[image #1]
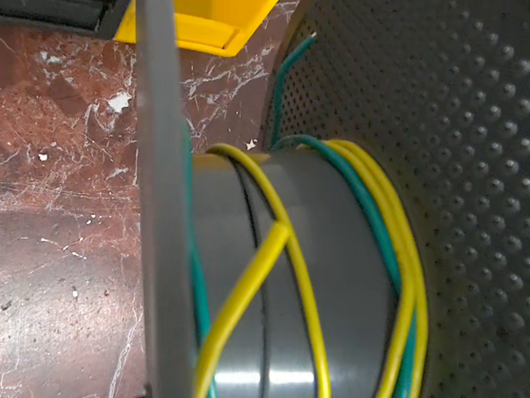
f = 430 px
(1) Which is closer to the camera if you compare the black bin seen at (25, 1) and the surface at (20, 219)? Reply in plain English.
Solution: The black bin seen at (25, 1) is the nearer one.
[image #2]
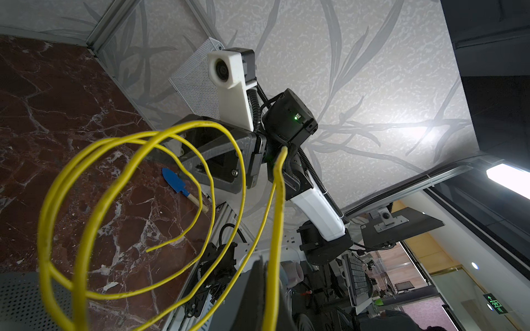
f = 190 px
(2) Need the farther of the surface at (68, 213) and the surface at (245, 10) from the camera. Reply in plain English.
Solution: The surface at (245, 10), it's more distant.
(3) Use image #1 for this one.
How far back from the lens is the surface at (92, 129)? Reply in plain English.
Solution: I'd say 333 millimeters.
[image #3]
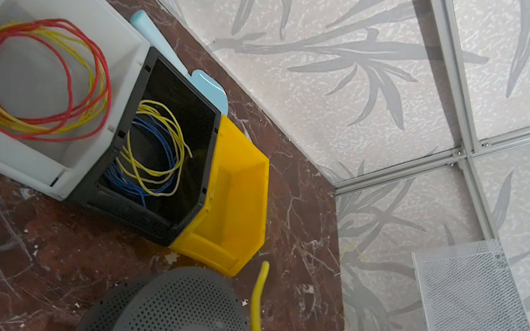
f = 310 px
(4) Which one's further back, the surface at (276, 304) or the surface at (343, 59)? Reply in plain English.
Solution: The surface at (343, 59) is deeper.
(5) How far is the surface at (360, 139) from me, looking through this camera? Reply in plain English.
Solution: 853 millimeters from the camera.
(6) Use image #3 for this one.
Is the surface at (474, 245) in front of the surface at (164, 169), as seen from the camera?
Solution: nope
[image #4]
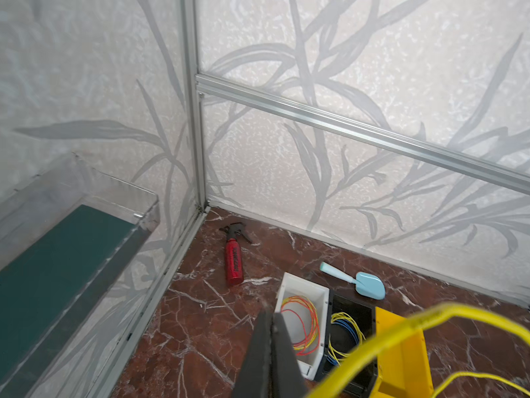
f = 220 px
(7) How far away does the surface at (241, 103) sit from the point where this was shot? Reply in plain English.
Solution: Looks like 498 millimeters.
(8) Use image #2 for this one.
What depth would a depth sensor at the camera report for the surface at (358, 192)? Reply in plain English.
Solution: Close to 766 millimeters.
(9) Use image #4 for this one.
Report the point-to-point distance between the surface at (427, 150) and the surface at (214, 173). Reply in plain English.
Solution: ~574 millimeters
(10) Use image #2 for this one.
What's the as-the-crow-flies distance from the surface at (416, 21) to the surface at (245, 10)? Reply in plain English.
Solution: They're about 506 millimeters apart.
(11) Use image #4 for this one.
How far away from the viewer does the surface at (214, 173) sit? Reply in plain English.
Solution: 725 millimeters or so.
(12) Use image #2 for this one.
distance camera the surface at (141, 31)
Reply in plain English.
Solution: Around 634 millimeters.
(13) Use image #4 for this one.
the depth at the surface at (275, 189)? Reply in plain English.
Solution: Depth: 706 millimeters.
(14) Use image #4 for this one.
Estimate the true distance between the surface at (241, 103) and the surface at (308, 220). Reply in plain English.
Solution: It comes to 426 millimeters.
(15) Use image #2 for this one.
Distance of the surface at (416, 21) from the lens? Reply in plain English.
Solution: Close to 535 millimeters.
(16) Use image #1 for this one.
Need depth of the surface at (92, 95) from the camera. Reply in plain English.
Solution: The camera is 328 millimeters from the surface at (92, 95).
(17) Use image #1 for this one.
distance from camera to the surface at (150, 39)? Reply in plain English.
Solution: Approximately 70 millimeters.
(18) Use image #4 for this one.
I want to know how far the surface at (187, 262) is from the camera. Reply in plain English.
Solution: It's 638 millimeters away.
